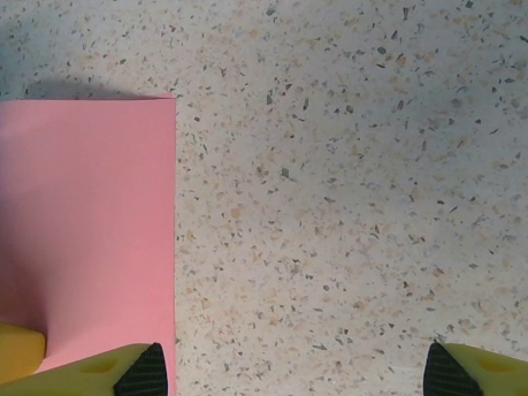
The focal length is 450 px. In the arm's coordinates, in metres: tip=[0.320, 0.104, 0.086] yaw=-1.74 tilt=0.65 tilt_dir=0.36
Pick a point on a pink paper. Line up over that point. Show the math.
Pink paper: pixel (85, 166)
Where the gripper would land: (371, 310)
Offset right in the image ≈ -0.135 m
Offset up in the image ≈ 0.062 m
Image right, in the arm's axes = (cos(yaw), sin(yaw)) = (cos(-1.74), sin(-1.74)) = (-0.168, -0.986)
Image up, in the arm's axes = (-sin(yaw), cos(yaw)) = (0.986, -0.168)
Move = offset right * image right + offset up * image up = -0.135 * (-0.168, -0.986) + 0.062 * (0.986, -0.168) = (0.084, 0.123) m
Target = tip + move = (0.320, 0.104) + (0.084, 0.123) = (0.404, 0.227) m
Length of the move = sqrt(0.084^2 + 0.123^2) = 0.149 m
Lined up to begin with (within 0.02 m)? 0.149 >= 0.02, so no
